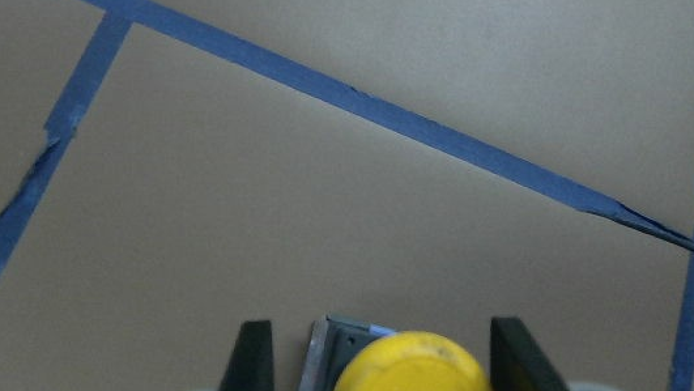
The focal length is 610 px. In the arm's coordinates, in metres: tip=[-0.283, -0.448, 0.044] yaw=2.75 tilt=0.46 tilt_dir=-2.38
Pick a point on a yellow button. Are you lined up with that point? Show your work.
Yellow button: at (417, 387)
Spot straight below the gripper: (379, 351)
Offset right in the image ≈ -0.001 m
Offset up in the image ≈ -0.006 m
Image right, in the arm's axes = (cos(yaw), sin(yaw)) = (cos(2.75), sin(2.75)) = (-0.924, 0.382)
Image up, in the arm's axes = (-sin(yaw), cos(yaw)) = (-0.382, -0.924)
Move = offset right × image right + offset up × image up = -0.001 × (-0.924, 0.382) + (-0.006) × (-0.382, -0.924) = (0.003, 0.005) m
Target = tip + move = (-0.283, -0.448) + (0.003, 0.005) = (-0.280, -0.443) m
Distance to move = √(0.003² + 0.005²) = 0.006 m
Lined up (within 0.02 m)? 0.006 < 0.02, so yes
